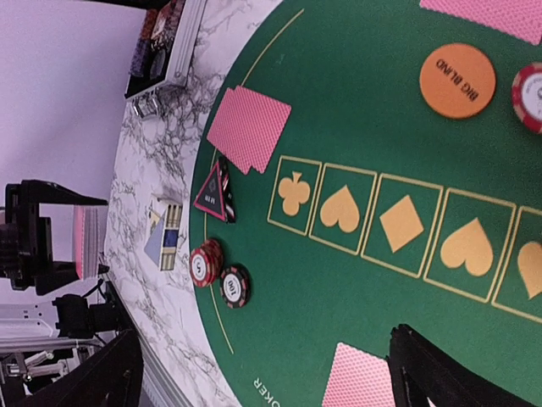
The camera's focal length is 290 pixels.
[INFO] gripper tip distance to the orange round button (inches): 6.8
